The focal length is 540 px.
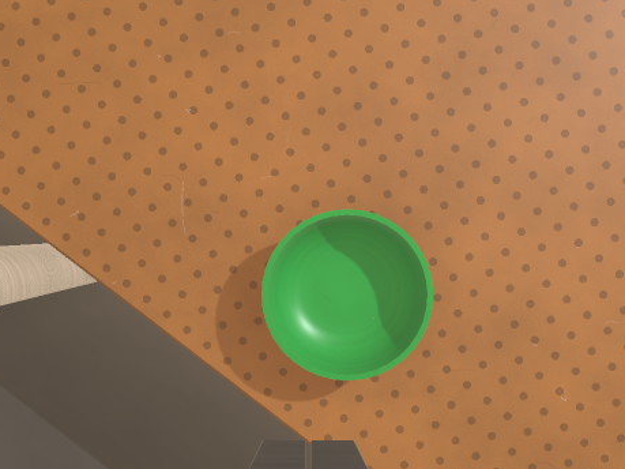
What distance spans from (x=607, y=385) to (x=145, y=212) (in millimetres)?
278

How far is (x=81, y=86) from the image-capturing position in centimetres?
30.6

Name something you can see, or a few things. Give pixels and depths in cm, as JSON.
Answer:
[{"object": "bowl", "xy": [347, 295], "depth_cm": 30.1}]

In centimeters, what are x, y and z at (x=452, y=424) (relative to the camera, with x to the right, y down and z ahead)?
(7.9, 10.7, 30.6)

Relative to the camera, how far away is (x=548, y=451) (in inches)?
12.03

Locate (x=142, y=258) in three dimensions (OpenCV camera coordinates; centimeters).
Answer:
(-9.7, 1.4, 30.7)

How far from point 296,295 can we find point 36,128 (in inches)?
6.87

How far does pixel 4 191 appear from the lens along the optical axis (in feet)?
1.007

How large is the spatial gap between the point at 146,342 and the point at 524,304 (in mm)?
524

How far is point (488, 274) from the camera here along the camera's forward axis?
0.304 meters

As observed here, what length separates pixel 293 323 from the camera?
0.971 feet

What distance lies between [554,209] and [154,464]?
38.9 cm

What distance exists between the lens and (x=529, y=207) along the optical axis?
304 mm

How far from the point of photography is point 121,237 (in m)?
0.307

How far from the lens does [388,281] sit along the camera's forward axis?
300 millimetres
